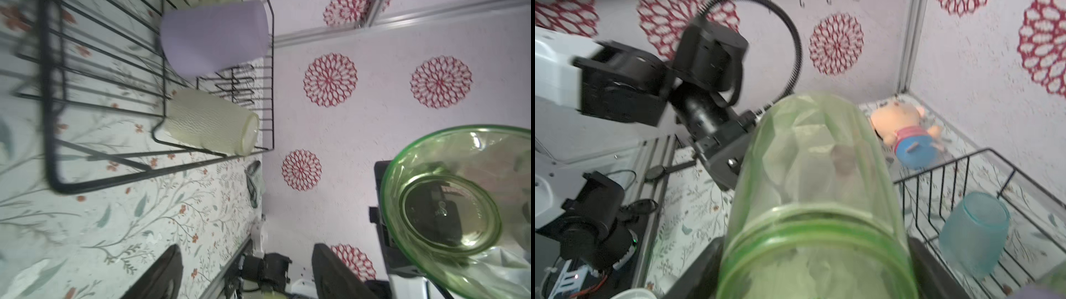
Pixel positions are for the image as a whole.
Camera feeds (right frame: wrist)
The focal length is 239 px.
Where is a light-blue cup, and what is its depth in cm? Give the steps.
Position in the image: (972, 233)
Endpoints: (957, 270), (994, 197)
Apparent size = sqrt((994 - 957)^2 + (270 - 197)^2) = 82 px
Physical size ≈ 11.3 cm
Distance = focal length * physical size / apparent size = 239 * 11.3 / 82 = 32.9 cm
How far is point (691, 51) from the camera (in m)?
0.249
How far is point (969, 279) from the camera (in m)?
0.362
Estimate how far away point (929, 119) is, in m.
0.673
